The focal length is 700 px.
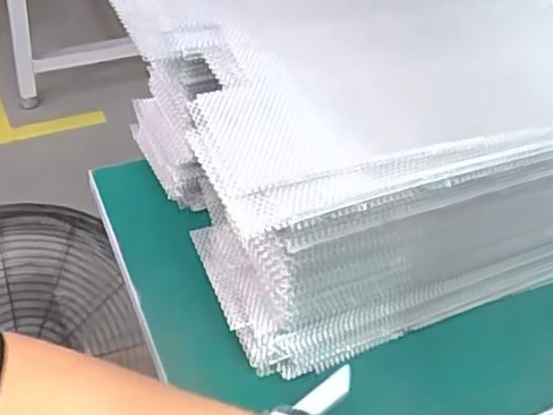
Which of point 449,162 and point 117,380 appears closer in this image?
point 117,380

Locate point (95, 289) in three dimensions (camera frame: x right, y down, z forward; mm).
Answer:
(-256, 116, 980)

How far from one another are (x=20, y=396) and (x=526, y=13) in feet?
1.479

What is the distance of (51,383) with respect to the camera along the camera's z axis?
1.142 ft

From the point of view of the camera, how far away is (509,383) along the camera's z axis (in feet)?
1.761

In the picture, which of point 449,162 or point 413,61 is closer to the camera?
point 449,162

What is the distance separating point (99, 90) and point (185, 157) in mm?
1246

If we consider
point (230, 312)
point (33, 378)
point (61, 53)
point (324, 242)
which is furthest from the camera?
point (61, 53)

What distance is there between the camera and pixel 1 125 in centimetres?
168.9

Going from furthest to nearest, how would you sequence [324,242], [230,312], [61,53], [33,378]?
[61,53] → [230,312] → [324,242] → [33,378]

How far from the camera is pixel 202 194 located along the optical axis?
1.859 feet

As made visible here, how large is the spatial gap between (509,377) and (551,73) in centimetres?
22.4

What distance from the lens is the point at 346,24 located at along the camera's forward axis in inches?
20.74

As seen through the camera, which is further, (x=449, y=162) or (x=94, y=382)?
(x=449, y=162)

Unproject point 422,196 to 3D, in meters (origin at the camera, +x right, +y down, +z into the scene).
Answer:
(0.086, -0.007, 0.423)

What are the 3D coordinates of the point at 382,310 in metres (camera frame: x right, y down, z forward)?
(0.072, 0.070, 0.499)

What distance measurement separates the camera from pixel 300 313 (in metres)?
0.456

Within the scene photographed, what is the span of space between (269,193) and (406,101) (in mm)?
167

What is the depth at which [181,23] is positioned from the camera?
493 mm

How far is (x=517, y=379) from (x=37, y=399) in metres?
0.353

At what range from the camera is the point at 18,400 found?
0.335 meters

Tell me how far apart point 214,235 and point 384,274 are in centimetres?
12.3

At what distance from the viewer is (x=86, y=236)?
973mm
